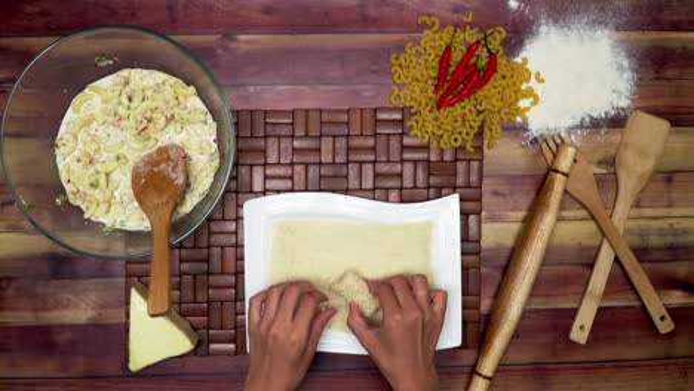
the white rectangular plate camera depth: 1075 millimeters
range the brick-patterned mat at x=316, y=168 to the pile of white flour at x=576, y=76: 345 millimeters
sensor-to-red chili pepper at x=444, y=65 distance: 1063 millimeters
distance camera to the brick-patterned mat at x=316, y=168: 1079 millimeters
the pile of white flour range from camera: 1091 millimeters
